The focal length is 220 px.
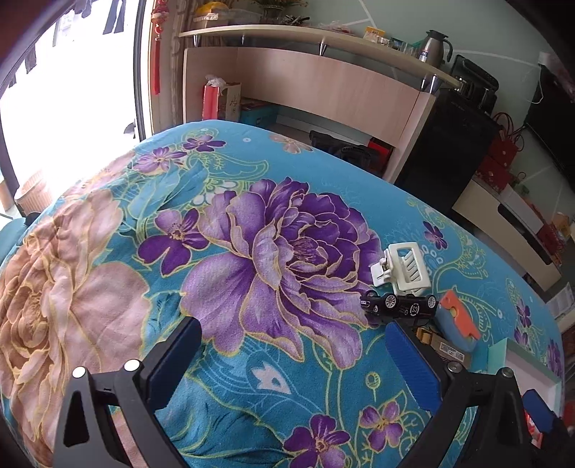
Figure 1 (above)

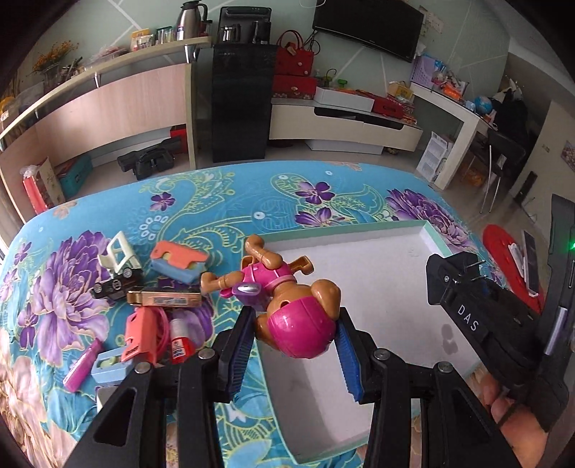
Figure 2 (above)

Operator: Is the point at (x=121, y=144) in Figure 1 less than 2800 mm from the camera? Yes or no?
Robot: yes
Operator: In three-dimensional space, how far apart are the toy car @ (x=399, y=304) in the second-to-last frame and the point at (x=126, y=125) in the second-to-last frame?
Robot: Just about 2020 mm.
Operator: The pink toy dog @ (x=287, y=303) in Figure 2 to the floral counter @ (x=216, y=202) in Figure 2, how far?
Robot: It comes to 256 mm.
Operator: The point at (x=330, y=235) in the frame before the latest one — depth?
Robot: Estimated at 227 mm.
